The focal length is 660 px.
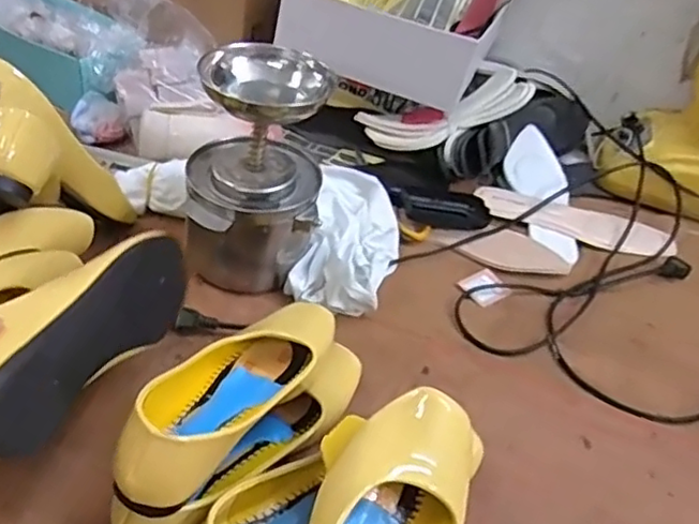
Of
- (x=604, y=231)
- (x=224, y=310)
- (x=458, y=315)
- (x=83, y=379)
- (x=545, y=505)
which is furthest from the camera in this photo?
(x=604, y=231)

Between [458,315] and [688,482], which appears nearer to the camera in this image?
[688,482]

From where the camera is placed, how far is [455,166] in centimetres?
90.2

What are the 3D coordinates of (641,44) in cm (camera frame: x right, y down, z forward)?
(40.8, -31.2, 102.4)

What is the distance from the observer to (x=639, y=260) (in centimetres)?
85.4

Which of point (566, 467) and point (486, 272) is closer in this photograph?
point (566, 467)

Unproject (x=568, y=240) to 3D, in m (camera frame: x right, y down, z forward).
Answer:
(0.260, -0.027, 0.864)

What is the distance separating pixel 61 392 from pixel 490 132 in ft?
2.25

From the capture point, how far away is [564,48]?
105.2 cm

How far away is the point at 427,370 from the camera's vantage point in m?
0.65

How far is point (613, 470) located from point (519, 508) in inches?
3.75

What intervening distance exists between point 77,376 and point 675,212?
77.1cm

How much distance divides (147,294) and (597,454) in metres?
0.40

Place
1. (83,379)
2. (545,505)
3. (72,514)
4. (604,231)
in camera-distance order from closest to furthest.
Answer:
(83,379), (72,514), (545,505), (604,231)

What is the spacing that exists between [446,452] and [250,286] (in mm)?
290

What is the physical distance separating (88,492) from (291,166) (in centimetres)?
35.7

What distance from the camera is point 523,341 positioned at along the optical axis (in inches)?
28.21

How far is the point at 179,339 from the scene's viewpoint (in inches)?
24.46

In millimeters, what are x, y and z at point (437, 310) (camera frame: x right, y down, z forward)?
(89, 51, 730)

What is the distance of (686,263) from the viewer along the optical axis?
866 millimetres

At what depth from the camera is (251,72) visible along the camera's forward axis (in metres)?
0.62

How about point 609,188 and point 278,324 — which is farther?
point 609,188

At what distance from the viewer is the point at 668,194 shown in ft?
2.98
